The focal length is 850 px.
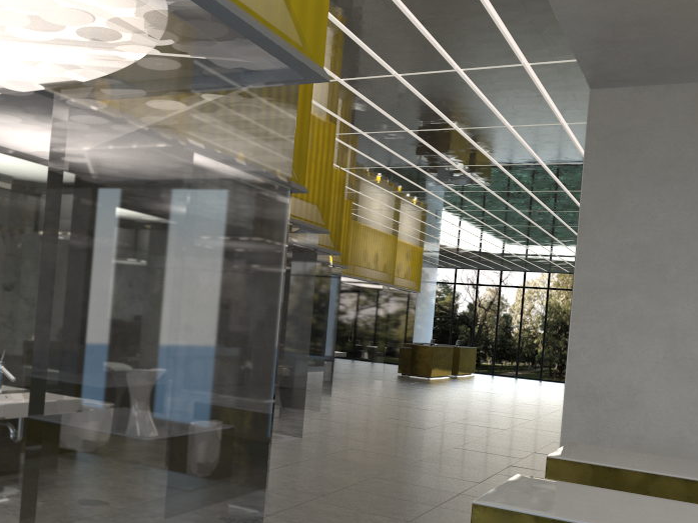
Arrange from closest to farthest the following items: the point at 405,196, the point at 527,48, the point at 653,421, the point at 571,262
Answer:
1. the point at 653,421
2. the point at 527,48
3. the point at 405,196
4. the point at 571,262

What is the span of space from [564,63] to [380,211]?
16.4 meters

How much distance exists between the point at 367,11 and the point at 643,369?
5.35 metres

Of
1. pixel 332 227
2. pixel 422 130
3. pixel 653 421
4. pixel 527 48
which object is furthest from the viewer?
pixel 332 227

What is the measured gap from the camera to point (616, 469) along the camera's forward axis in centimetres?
839

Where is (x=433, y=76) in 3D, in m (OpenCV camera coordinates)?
(1.14, -2.67, 13.32)

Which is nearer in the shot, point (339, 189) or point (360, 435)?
point (360, 435)

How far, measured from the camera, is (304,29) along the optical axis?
576 cm

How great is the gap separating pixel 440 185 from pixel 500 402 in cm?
1049

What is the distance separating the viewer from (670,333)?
11290mm

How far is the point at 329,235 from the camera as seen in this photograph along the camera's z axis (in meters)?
20.9

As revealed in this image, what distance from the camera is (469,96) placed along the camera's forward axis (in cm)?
1440

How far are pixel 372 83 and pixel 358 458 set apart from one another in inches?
237

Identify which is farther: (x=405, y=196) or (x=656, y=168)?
(x=405, y=196)

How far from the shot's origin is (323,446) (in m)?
15.4

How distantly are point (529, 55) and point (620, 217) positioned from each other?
2441 mm

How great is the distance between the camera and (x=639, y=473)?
8.33 metres

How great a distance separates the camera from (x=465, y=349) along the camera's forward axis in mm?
46966

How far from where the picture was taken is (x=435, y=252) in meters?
42.9

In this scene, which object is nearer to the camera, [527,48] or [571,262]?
[527,48]

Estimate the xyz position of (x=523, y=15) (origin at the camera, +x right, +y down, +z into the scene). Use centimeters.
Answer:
(189, -279, 1079)

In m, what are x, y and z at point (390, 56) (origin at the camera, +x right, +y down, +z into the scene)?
(0.50, -2.79, 12.38)

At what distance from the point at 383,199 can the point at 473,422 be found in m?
7.03
